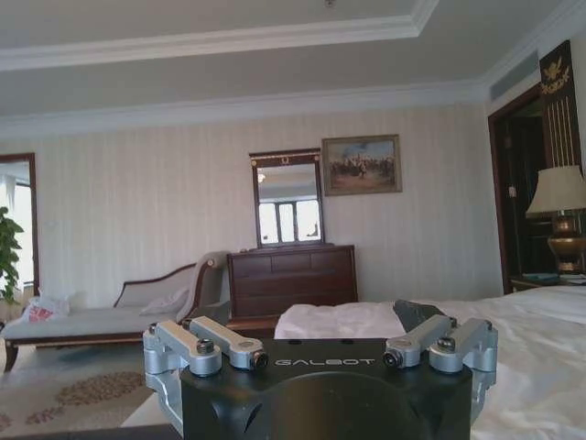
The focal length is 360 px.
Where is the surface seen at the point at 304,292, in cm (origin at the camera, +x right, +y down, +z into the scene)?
(8.9, 61.3, 324.9)

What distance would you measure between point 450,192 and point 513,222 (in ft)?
2.159

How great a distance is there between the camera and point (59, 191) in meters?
3.821

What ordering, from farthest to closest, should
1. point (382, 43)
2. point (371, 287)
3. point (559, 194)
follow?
1. point (371, 287)
2. point (382, 43)
3. point (559, 194)

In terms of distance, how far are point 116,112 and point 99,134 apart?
303mm

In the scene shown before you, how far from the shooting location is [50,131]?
3.850 meters

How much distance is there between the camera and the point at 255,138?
3793 millimetres

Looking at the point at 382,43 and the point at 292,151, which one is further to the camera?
the point at 292,151

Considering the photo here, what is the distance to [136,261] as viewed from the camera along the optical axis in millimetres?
3764

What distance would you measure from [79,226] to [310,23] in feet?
10.020

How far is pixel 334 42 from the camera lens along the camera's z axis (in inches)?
111.49

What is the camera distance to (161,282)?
3634 millimetres

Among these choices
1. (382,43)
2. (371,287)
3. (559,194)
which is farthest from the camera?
(371,287)

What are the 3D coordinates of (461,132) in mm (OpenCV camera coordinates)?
(1743, -959, 3742)

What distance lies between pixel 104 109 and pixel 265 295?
2.594 metres

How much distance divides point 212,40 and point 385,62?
151.5 centimetres

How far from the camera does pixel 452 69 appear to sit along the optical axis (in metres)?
3.438

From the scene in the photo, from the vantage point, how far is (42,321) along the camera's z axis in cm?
310.7

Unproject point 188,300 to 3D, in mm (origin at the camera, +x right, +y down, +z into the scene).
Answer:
(-897, 637, 3039)

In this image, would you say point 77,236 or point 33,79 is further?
point 77,236

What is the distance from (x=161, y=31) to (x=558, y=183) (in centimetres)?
302.2

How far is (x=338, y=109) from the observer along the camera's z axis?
3.784 m

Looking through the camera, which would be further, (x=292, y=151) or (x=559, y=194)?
(x=292, y=151)
